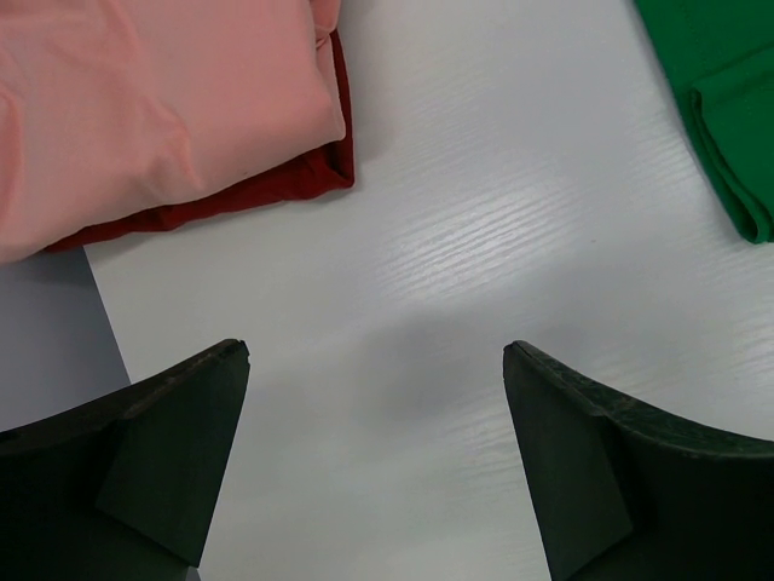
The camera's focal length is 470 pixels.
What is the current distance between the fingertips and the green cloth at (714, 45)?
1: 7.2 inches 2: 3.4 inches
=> 1
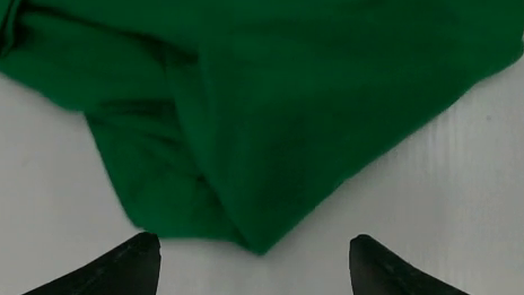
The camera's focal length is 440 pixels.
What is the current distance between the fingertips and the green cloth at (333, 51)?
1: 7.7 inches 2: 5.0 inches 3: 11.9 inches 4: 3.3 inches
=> 2
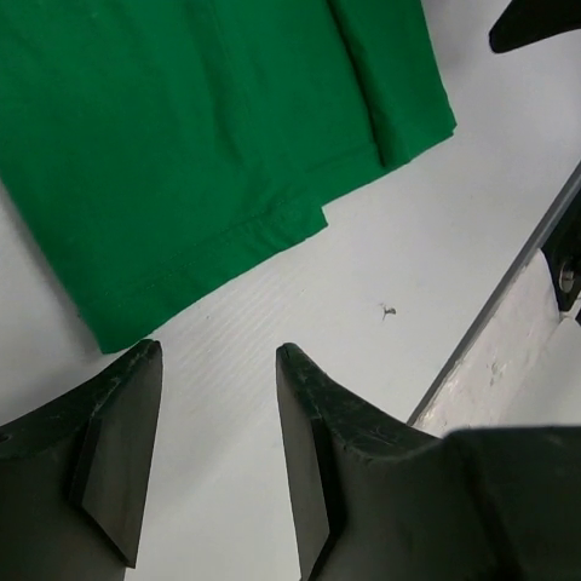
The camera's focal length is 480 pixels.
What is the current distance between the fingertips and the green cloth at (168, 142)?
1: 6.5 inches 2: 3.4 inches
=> 2
